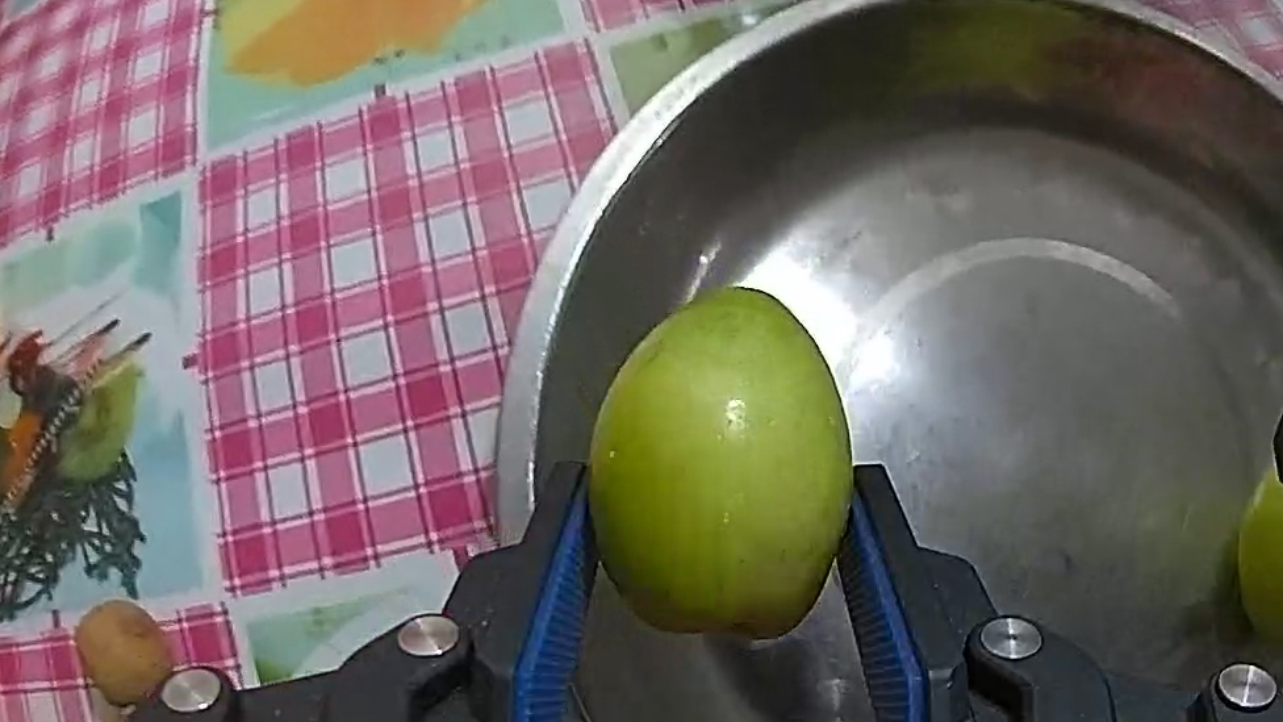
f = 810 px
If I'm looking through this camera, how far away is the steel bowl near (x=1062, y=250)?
19.3 centimeters
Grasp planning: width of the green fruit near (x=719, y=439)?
3.4 centimeters
